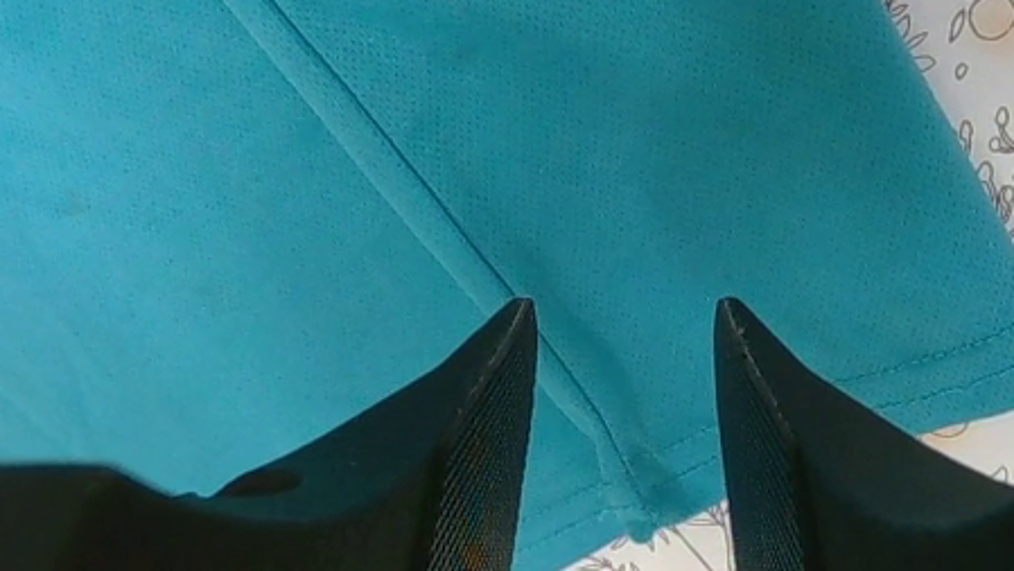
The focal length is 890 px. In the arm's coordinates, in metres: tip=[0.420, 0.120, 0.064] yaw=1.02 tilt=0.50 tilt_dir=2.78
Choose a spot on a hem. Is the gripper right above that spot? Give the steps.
Hem: at (857, 373)
Where the gripper would land: (648, 207)
Error right in the picture ≈ 0.048 m
Error up in the picture ≈ -0.038 m
Picture right, in the arm's axes = (cos(yaw), sin(yaw)) = (cos(1.02), sin(1.02)) = (0.523, 0.852)
Picture up, in the arm's axes = (-sin(yaw), cos(yaw)) = (-0.852, 0.523)
Move = error right × picture right + error up × picture up = 0.048 × (0.523, 0.852) + (-0.038) × (-0.852, 0.523) = (0.057, 0.021) m
Goal = tip + move = (0.420, 0.120) + (0.057, 0.021) = (0.477, 0.141) m
Length of the move = √(0.057² + 0.021²) = 0.061 m
Lined up (within 0.02 m)? 0.061 ≥ 0.02, so no
